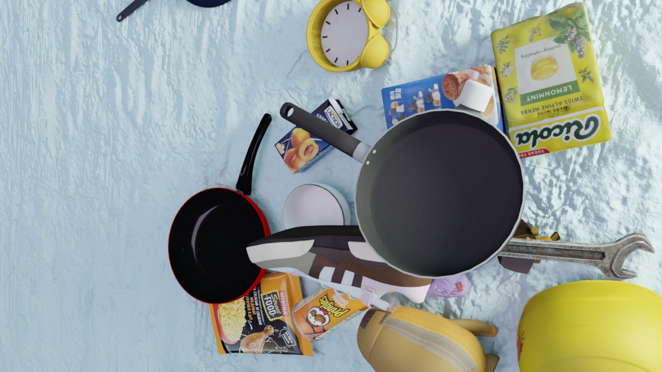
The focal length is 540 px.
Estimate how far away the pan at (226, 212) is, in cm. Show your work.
Opposite edges: (262, 117), (258, 283)
Real size: about 29.9 cm
Size in pixels = sqrt((262 - 258)^2 + (283 - 117)^2) = 166 px
Distance = focal length * real size / size in pixels = 540 * 29.9 / 166 = 97.3 cm
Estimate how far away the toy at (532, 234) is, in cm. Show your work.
Opposite edges: (537, 227), (510, 270)
Real size: about 7.1 cm
Size in pixels = sqrt((537 - 510)^2 + (270 - 227)^2) = 51 px
Distance = focal length * real size / size in pixels = 540 * 7.1 / 51 = 75.2 cm
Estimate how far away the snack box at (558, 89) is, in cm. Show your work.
Opposite edges: (536, 16), (564, 150)
Real size: about 17.8 cm
Size in pixels = sqrt((564 - 536)^2 + (150 - 16)^2) = 137 px
Distance = focal length * real size / size in pixels = 540 * 17.8 / 137 = 70.2 cm
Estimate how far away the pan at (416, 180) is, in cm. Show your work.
Opposite edges: (282, 105), (511, 236)
Real size: about 33.6 cm
Size in pixels = sqrt((511 - 282)^2 + (236 - 105)^2) = 264 px
Distance = focal length * real size / size in pixels = 540 * 33.6 / 264 = 68.7 cm
